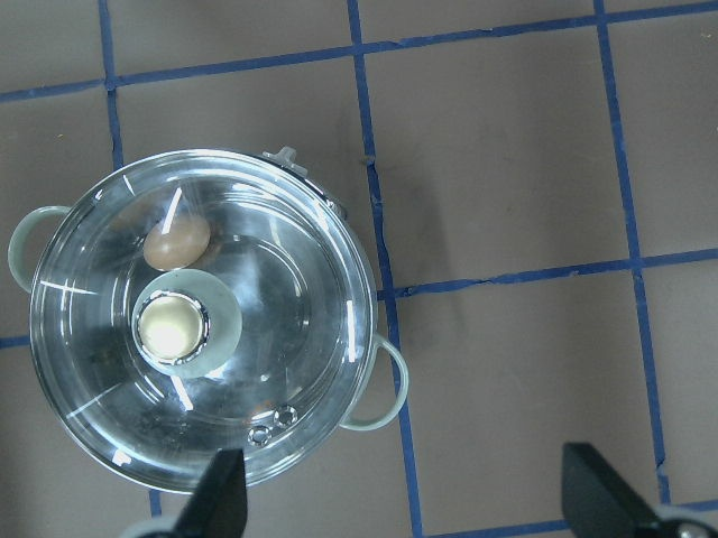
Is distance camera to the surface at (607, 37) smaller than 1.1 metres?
Yep
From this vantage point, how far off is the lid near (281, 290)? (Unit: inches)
18
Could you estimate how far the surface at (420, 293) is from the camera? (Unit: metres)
0.49
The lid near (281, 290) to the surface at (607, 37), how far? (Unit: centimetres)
39
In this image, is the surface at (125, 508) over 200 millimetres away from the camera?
Yep
